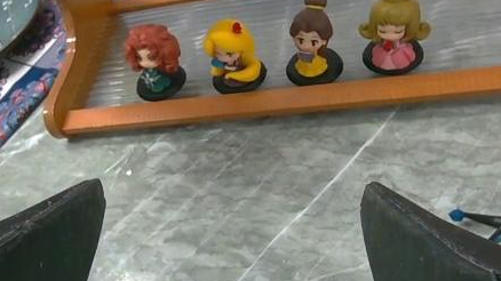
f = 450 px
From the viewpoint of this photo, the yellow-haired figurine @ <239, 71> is 36.3 cm away.
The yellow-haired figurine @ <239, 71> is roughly 3.6 cm across.
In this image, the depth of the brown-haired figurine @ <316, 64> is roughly 35.7 cm.
